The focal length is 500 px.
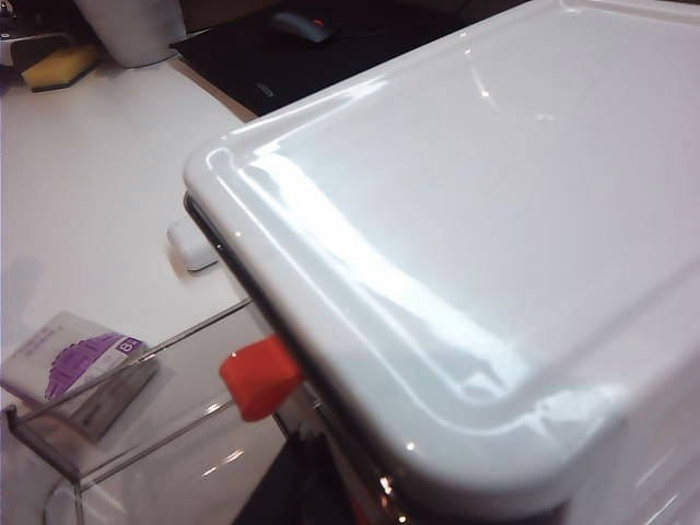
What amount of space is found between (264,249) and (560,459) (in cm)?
7.1

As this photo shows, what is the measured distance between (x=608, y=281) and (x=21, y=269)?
1.507ft

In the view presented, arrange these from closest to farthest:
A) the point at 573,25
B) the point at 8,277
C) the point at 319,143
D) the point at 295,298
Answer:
the point at 295,298 → the point at 319,143 → the point at 573,25 → the point at 8,277

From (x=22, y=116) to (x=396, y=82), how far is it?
0.74 meters

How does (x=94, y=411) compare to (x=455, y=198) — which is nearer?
(x=455, y=198)

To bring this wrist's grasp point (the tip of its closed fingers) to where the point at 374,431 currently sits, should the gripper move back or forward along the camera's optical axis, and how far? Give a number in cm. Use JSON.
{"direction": "back", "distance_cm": 1.9}

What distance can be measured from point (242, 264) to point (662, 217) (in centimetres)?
9.0

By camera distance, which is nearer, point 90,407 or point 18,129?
point 90,407

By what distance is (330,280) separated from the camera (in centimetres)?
10.2

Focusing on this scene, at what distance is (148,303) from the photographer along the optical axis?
0.35 meters

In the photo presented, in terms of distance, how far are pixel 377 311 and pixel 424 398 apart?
0.02 meters

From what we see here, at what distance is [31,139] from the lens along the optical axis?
2.083 feet

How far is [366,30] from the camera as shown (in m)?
0.64

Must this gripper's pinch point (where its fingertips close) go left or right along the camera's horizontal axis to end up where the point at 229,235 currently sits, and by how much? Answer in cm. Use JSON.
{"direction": "left", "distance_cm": 2.2}

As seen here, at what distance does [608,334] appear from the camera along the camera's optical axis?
0.08 metres

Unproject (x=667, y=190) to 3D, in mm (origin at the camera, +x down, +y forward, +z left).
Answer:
(-15, 106, -66)

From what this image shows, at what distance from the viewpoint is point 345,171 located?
0.438ft

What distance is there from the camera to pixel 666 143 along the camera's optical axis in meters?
0.12

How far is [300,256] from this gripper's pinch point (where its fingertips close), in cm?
4.0

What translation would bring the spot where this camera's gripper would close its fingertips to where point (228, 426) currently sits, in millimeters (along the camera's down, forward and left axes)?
(51, 172, 60)

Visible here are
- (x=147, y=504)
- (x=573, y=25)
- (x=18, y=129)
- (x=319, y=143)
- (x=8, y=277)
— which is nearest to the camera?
(x=319, y=143)

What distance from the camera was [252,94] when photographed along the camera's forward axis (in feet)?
1.82

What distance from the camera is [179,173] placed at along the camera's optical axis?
1.616 ft

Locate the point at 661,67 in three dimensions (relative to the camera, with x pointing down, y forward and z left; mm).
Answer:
(-57, 147, -90)

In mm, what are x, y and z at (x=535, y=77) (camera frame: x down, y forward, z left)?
(-57, 156, -56)

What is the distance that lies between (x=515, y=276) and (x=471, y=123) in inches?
2.50

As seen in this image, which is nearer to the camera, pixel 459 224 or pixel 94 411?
pixel 459 224
